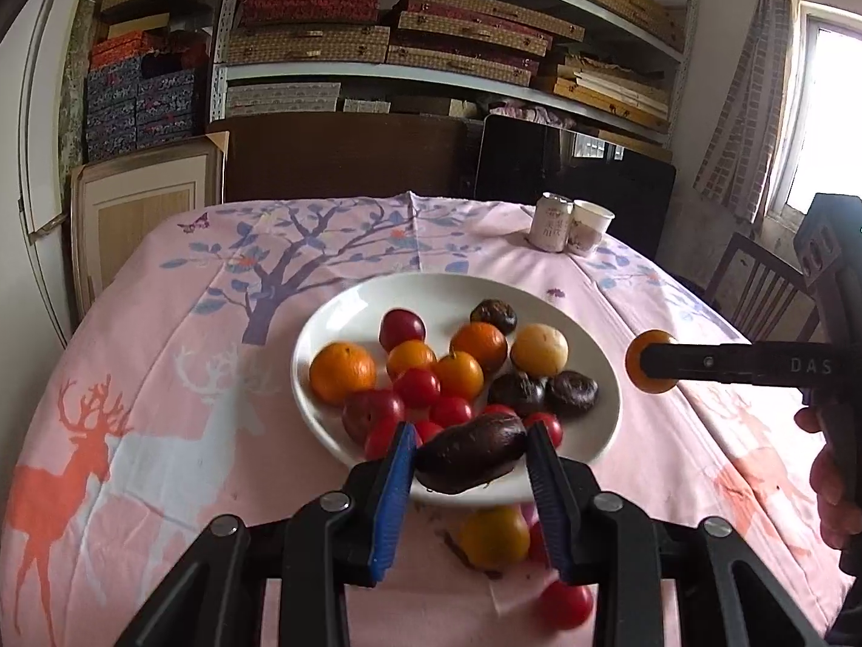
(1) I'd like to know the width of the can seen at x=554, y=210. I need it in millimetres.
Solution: Somewhere near 63 millimetres.
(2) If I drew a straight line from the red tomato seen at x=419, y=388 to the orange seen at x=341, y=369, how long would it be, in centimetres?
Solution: I get 5 centimetres.
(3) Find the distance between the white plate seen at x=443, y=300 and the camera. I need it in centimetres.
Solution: Roughly 38 centimetres from the viewpoint.
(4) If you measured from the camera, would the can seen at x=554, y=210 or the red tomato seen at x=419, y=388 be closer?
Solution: The red tomato is closer to the camera.
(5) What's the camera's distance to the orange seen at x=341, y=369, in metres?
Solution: Roughly 0.24 metres from the viewpoint.
